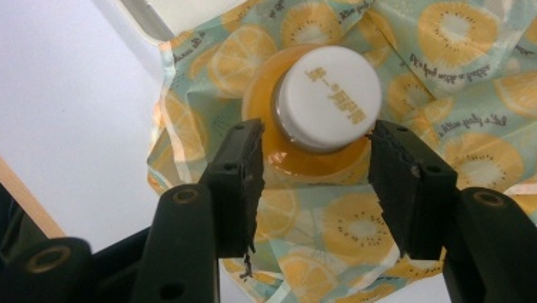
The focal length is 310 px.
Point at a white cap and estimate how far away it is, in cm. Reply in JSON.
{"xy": [327, 102], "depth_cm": 9.0}
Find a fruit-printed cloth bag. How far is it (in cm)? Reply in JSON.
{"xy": [469, 29], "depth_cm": 19.4}
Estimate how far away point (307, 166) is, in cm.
11.6
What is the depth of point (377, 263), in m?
0.183
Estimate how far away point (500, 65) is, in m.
0.188
